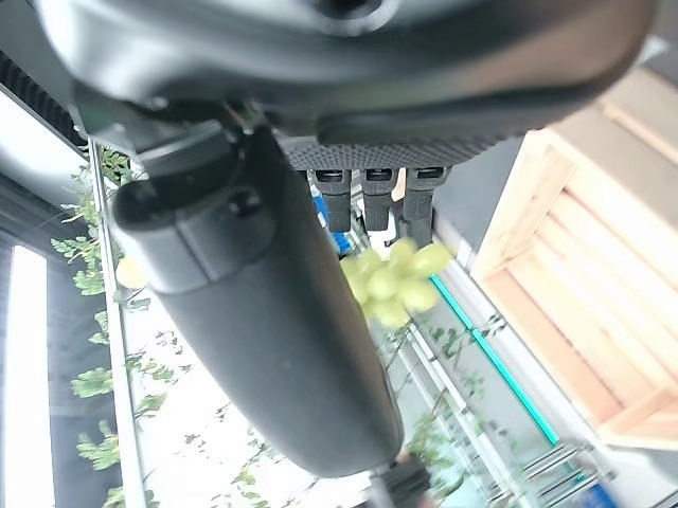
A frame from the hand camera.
the spot at 628,421 compared to the spot at 323,372, nearer - The spot at 323,372.
shallower of the spot at 523,179 and the spot at 393,143 - The spot at 393,143.
3D dist the spot at 299,352 to the spot at 393,143 - 4.7 cm.
